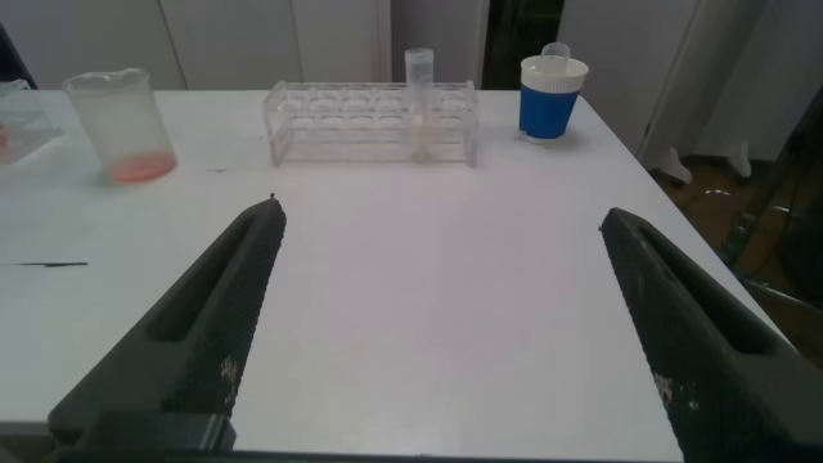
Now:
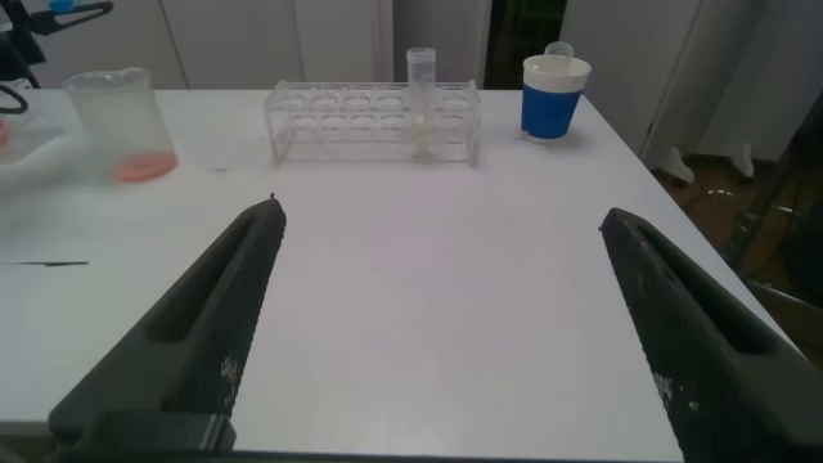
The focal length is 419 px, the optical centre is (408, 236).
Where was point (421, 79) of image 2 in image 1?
[419, 79]
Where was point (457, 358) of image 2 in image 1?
[455, 357]
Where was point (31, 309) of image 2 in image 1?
[30, 309]
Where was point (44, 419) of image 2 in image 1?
[43, 420]
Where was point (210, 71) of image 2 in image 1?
[208, 71]
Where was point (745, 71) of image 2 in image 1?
[742, 71]
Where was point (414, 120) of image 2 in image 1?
[413, 120]
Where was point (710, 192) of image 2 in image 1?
[707, 192]
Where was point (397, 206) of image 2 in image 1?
[396, 206]
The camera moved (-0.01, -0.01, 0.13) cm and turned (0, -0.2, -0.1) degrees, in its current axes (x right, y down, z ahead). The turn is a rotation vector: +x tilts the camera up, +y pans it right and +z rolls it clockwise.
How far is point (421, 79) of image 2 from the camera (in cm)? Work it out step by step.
Same point in image 1: (419, 79)
Lens distortion: small
With the camera's turn undone = (419, 79) rotated by (0, 0.2, 0.1) degrees = (421, 79)
Disparity in x = 421 - 421 = 0 px, too small to triangulate
Depth by eye: about 46.2 cm
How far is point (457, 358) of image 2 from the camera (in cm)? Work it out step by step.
Same point in image 1: (455, 357)
Lens distortion: small
With the camera's turn undone = (455, 357) rotated by (0, 0.2, 0.1) degrees = (456, 357)
Disparity in x = 456 - 457 = -1 px, too small to triangulate
Depth by eye: about 28.9 cm
